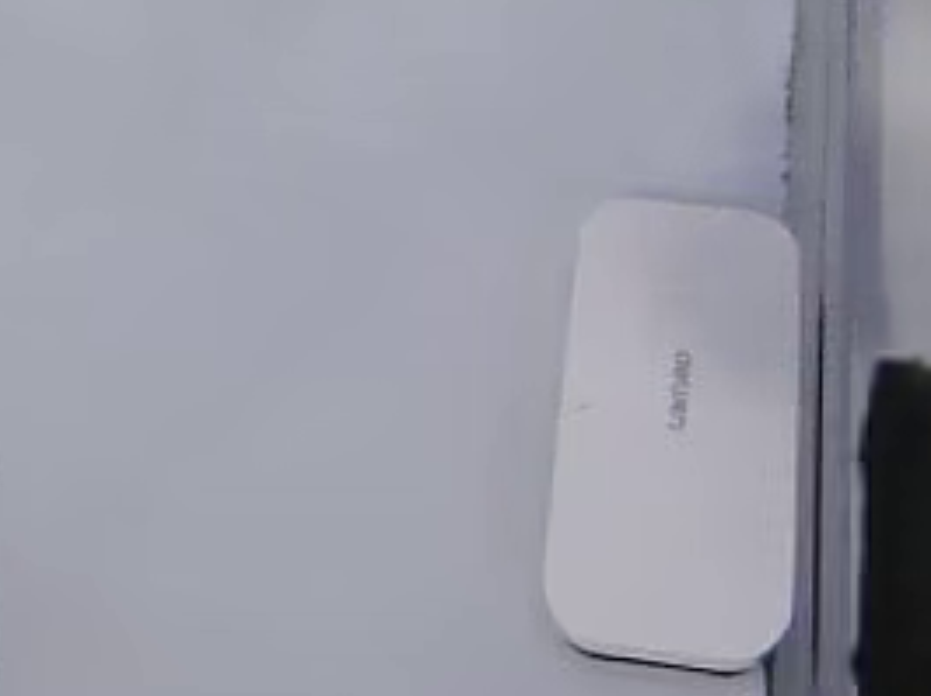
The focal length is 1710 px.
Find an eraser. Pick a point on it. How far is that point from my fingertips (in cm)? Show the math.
Where the fingertips would meet: at (415, 478), depth: about 12.1 cm
Eraser: at (673, 431), depth: about 45.8 cm
Forward = object depth - fingertip depth = 45.8 - 12.1 = 33.7 cm
Right of the fingertips: about 6.6 cm
Down from the fingertips: about 5.8 cm
Distance = sqrt(forward^2 + right^2 + down^2) = sqrt(33.7^2 + 6.6^2 + 5.8^2) = 34.8 cm
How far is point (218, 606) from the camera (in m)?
0.454
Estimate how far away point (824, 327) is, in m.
0.496
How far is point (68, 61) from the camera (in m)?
0.569
